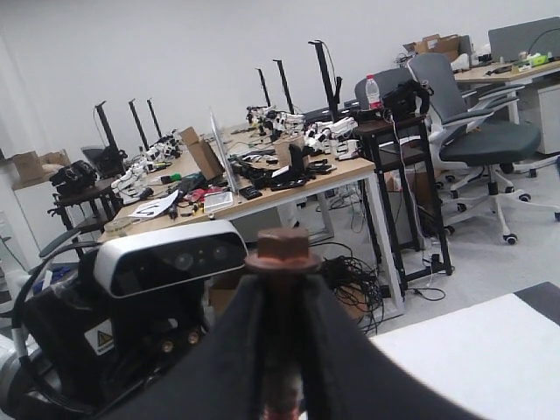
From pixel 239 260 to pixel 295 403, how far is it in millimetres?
139

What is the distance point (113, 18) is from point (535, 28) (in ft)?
11.42

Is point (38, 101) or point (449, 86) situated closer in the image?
point (449, 86)

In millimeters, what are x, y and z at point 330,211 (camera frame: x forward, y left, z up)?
(3483, -410, -166)

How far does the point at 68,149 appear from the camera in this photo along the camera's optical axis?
13.505 ft

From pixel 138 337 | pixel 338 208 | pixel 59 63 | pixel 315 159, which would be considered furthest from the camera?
pixel 59 63

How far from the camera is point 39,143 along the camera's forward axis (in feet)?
13.04

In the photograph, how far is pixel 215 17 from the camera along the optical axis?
3.95m

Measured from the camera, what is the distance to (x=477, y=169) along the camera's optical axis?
284.1cm

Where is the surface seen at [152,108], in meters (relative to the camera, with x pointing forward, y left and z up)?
(4.091, 1.209, 0.788)

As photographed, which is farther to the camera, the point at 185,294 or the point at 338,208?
the point at 338,208

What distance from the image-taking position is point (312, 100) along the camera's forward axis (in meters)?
4.25

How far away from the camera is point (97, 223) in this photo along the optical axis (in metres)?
2.50

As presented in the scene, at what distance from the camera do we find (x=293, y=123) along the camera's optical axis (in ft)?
9.64

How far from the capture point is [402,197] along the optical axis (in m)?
2.44

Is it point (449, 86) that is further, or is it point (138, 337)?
point (449, 86)

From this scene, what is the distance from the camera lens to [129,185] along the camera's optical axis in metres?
2.38

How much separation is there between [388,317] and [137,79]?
3173 mm

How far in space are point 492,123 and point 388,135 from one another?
1.20 meters

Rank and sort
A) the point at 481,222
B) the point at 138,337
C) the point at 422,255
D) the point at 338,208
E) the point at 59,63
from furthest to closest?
the point at 59,63, the point at 338,208, the point at 481,222, the point at 422,255, the point at 138,337

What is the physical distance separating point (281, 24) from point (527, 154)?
258.5cm

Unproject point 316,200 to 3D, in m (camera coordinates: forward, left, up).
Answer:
(3.645, -0.310, -0.084)

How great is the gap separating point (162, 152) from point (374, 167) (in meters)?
1.82
